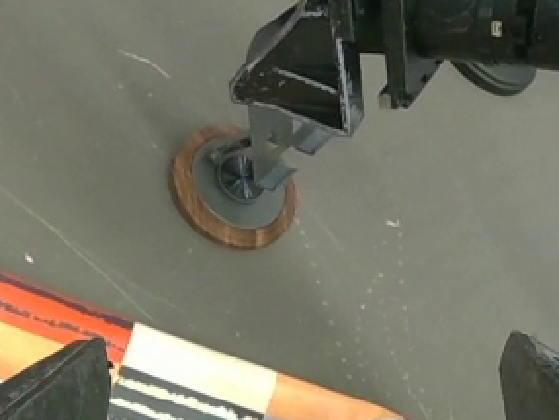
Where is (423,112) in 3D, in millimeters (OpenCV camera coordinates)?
(125, -84, 669)

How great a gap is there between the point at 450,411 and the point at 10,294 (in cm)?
30.7

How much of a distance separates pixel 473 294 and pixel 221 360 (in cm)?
23.3

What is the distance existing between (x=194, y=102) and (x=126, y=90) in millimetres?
51

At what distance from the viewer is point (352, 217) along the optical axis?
0.58m

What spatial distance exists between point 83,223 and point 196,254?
7.5 centimetres

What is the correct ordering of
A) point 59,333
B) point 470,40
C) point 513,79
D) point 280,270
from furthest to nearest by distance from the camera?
point 513,79
point 280,270
point 59,333
point 470,40

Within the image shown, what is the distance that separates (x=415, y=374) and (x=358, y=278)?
79 millimetres

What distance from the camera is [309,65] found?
38.5cm

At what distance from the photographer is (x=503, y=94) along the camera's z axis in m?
0.73

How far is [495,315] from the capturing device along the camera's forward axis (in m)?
0.59

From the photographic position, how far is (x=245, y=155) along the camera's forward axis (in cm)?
51.6

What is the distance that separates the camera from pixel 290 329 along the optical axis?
0.51 metres

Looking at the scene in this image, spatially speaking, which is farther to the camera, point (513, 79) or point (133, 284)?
point (513, 79)

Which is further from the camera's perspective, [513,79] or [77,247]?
[513,79]

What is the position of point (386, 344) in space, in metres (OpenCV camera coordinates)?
(0.076, 0.096, 0.535)

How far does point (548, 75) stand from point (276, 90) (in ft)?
1.55

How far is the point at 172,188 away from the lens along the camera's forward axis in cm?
51.6

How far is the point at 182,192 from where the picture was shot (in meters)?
0.51

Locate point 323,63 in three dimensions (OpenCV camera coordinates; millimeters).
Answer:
(22, -71, 379)

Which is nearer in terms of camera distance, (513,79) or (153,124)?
(153,124)

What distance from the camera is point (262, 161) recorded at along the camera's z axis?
0.49m

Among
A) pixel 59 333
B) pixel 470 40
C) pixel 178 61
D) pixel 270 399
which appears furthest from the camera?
pixel 178 61
